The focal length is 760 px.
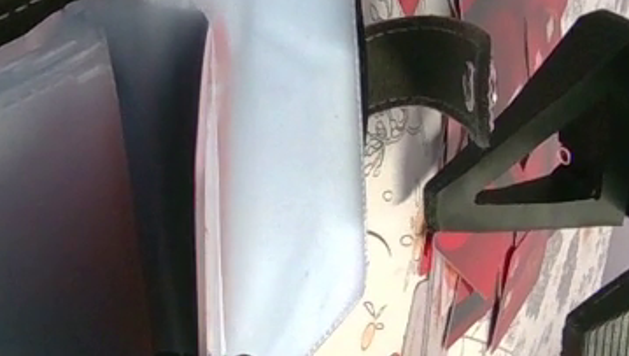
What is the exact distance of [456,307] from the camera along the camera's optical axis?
292 millimetres

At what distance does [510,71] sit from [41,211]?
0.229 meters

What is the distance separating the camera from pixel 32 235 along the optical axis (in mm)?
87

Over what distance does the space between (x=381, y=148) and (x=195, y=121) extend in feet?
0.327

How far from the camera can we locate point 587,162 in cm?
24.6

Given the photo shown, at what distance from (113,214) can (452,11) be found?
0.152 m

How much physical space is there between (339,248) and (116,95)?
0.259ft

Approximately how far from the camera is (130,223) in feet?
0.337

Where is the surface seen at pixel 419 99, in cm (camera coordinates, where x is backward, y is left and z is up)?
(-16.7, -2.2, 1.7)

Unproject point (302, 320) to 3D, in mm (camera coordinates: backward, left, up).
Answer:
(-158, 3, -29)

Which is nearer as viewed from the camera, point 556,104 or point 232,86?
point 232,86

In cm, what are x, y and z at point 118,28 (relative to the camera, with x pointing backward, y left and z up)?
(-9.3, 2.5, 1.9)

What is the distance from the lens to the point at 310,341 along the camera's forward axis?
0.541 ft

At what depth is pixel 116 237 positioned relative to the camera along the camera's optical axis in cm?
10.0

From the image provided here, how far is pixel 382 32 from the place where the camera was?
0.556 feet

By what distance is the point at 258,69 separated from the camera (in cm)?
12.3

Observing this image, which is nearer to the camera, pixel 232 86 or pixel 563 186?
pixel 232 86

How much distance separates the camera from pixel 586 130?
0.792 ft

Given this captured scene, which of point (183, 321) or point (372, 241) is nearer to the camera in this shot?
point (183, 321)

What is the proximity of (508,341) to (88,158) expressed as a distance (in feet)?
1.157

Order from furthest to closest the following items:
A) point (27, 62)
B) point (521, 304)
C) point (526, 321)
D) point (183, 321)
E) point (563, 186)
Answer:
1. point (526, 321)
2. point (521, 304)
3. point (563, 186)
4. point (183, 321)
5. point (27, 62)

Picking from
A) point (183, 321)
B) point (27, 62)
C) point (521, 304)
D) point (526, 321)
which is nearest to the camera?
point (27, 62)

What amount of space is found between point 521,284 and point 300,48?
0.928 feet
